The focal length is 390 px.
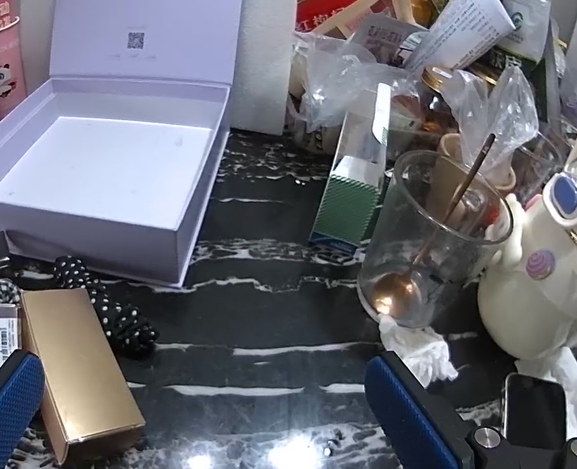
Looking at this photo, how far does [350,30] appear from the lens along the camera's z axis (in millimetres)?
375

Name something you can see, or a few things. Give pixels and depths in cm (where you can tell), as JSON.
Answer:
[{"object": "phone", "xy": [536, 405]}, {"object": "cream kettle", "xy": [574, 243]}, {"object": "gold box", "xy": [80, 370], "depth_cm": 17.5}, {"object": "open lilac gift box", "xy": [61, 218], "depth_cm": 23.2}, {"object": "spoon", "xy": [428, 243], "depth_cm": 21.7}]

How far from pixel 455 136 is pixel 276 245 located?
21.7 cm

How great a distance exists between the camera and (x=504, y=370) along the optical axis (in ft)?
0.892

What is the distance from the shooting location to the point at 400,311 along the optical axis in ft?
0.854

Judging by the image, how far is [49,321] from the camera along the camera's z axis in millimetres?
186

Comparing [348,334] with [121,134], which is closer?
[348,334]

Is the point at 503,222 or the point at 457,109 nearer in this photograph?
the point at 503,222

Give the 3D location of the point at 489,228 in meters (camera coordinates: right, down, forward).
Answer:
(0.142, -0.004, 0.248)

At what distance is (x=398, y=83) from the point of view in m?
0.369

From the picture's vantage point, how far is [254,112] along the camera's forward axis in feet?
1.349

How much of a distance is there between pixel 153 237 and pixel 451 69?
38.4 cm

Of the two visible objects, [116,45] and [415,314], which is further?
[116,45]

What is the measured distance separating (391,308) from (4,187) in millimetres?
368

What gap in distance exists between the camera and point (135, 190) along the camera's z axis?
33.5 cm

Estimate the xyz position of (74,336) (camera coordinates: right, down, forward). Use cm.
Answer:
(-11.8, 5.8, 19.0)

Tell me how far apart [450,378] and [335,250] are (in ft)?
0.474

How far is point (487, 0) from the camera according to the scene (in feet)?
1.107
